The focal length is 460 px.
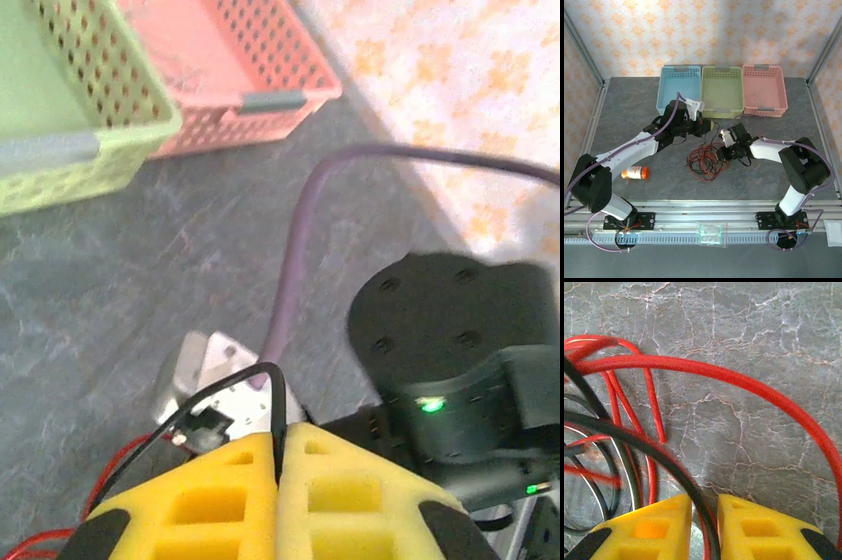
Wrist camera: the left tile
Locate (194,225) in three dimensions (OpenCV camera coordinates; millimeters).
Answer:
(-69, -44, 372)

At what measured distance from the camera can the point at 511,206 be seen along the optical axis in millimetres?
604

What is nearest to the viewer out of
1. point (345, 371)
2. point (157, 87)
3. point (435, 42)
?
point (157, 87)

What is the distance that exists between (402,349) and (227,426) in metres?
0.077

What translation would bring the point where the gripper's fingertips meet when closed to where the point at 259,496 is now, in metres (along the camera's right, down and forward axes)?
(-0.004, -0.004, -0.028)

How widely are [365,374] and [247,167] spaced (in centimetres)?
32.5

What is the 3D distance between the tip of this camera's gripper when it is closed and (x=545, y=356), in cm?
8.7

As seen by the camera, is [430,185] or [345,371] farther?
[430,185]

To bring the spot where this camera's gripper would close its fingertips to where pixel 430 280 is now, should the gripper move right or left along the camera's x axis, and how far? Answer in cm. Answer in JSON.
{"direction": "right", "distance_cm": 5.3}

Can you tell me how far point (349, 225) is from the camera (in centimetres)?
49.6

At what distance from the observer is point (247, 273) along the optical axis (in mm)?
382

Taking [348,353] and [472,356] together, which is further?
[348,353]

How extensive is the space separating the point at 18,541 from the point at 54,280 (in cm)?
14.3

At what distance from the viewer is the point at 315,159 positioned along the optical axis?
51.3 centimetres

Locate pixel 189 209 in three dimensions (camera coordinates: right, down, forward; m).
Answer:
(-0.074, -0.058, 0.376)

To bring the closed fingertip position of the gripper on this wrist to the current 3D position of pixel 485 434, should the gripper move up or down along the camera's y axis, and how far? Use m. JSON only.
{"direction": "down", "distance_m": 0.019}

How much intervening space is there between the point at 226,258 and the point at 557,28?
1.515ft

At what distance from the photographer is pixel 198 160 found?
0.406 m

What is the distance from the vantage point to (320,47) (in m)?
0.678

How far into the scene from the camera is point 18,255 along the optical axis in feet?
0.921

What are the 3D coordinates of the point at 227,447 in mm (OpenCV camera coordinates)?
(-9, 30, 81)

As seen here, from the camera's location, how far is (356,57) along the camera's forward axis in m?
0.660

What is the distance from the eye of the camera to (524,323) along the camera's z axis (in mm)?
138

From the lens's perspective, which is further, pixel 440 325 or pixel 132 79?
pixel 132 79

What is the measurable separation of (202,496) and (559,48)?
626mm

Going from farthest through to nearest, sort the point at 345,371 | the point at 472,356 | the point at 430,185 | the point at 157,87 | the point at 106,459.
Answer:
the point at 430,185, the point at 345,371, the point at 157,87, the point at 106,459, the point at 472,356

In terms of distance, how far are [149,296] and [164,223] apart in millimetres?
64
